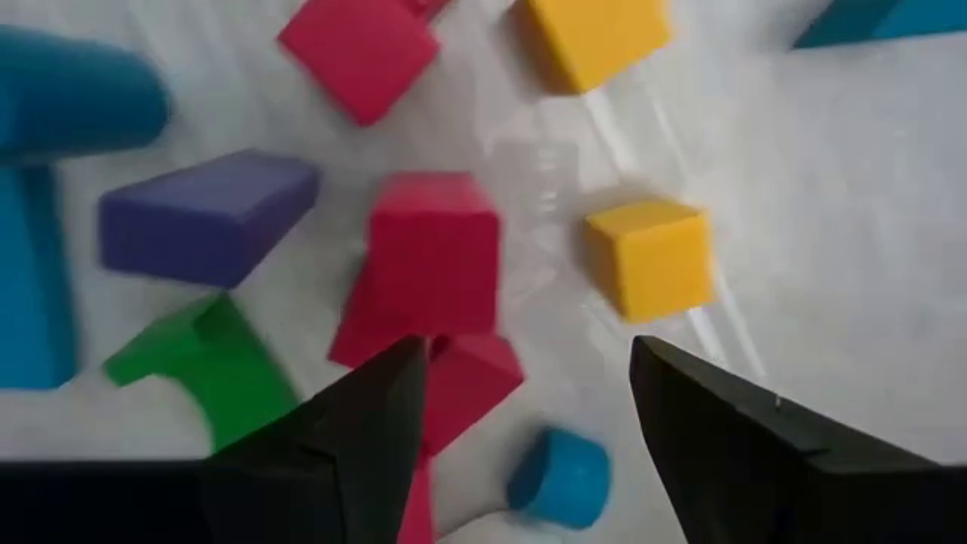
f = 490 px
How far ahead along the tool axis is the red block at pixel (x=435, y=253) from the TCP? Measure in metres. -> 0.008 m
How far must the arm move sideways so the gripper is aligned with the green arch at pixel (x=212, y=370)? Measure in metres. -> Left by 0.102 m
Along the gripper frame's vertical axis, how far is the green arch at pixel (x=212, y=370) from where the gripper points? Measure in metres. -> Down by 0.034 m
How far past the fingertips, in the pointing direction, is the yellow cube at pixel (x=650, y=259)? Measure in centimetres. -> 4.7 cm
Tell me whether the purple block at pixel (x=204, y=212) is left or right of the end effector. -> Left
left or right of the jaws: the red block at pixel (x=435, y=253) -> Left
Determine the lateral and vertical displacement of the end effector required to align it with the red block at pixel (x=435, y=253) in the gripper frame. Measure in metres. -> Left by 0.021 m; up by 0.021 m
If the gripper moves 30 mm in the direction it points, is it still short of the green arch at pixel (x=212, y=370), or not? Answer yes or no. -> Yes
